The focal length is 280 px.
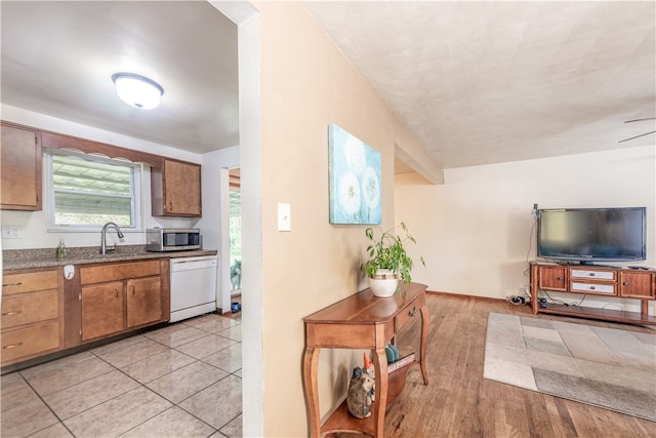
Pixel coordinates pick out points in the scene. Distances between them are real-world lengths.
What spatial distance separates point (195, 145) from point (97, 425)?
316 centimetres

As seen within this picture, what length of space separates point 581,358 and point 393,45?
3.21 metres

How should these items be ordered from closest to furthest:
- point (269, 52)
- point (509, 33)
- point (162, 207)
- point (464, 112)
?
point (269, 52) < point (509, 33) < point (464, 112) < point (162, 207)

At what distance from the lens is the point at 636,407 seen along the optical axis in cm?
191

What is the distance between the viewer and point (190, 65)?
199 centimetres

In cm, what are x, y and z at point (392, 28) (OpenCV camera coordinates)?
(36, -107, 156)

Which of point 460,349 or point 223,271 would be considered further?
point 223,271

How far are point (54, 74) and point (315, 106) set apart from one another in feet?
6.86

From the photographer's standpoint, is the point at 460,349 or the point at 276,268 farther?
the point at 460,349

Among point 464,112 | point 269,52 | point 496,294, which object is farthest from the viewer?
point 496,294

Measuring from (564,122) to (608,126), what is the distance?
58cm

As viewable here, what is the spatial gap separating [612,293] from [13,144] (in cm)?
668

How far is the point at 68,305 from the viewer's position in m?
2.60

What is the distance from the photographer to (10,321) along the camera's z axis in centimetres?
229

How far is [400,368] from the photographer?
2014mm

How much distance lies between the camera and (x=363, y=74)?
2021 mm

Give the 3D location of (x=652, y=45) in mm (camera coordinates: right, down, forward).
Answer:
(1984, -1060, 1699)

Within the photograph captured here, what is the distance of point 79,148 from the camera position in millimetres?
2938

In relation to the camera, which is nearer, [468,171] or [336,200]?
[336,200]

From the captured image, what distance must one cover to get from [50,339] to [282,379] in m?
2.60

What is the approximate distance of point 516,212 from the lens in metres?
4.47

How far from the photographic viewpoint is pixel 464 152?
156 inches

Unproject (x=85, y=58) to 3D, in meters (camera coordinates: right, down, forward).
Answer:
(-1.65, -1.09, 1.90)
